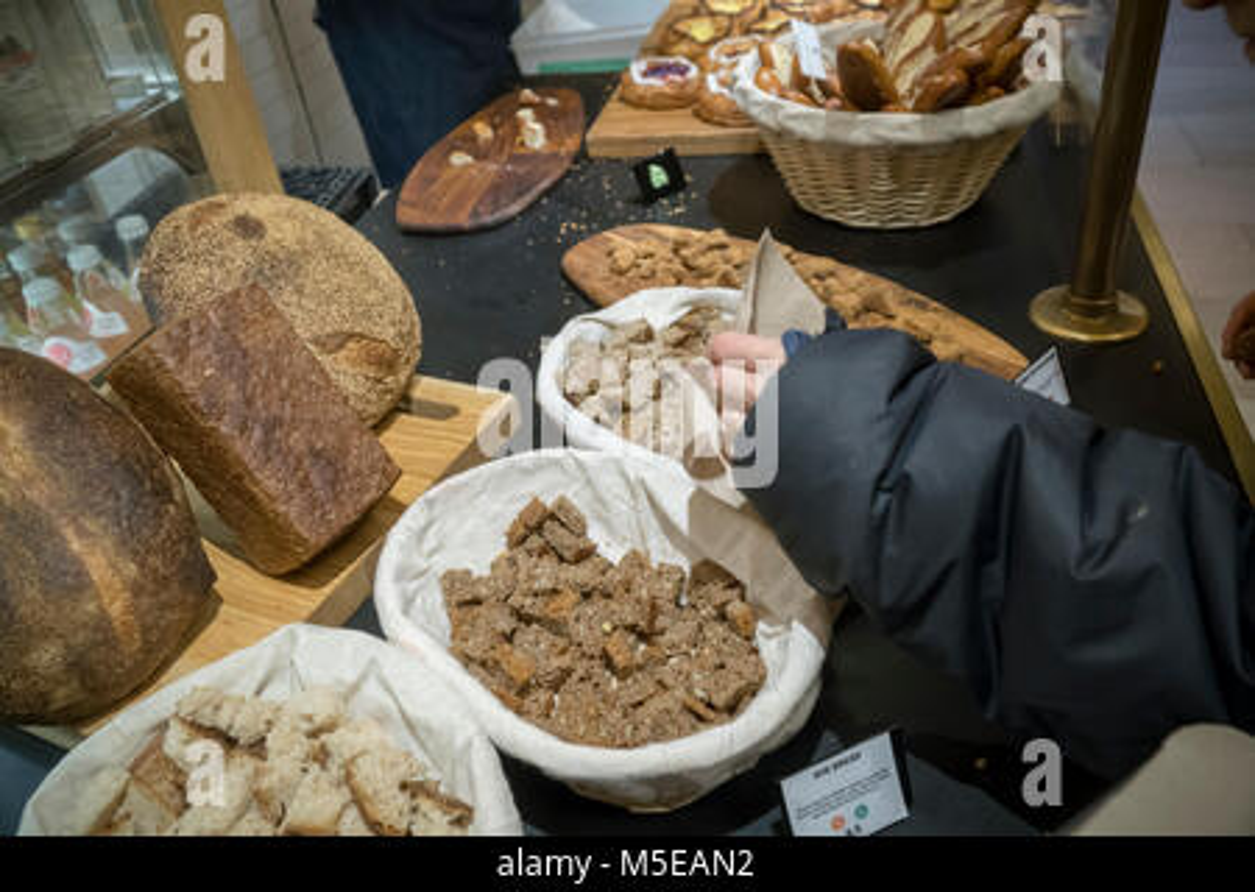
### Give me the depth of the woven wicker basket at pixel (888, 160).
137.4 cm

### Give me the depth of the small price card at pixel (849, 793).
89.9 cm

### Give me the depth of point (90, 603).
94.6 cm

### Give me the depth of the round sourdough loaf at pixel (297, 285).
114.8 cm

### Give me the depth of the dark rye bread loaf at pixel (257, 427).
102.8 cm

### Give me the depth of point (840, 355).
89.3 cm

### Determine whether point (715, 411) is positioned farther from the camera than point (394, 358). Answer yes or no.
no

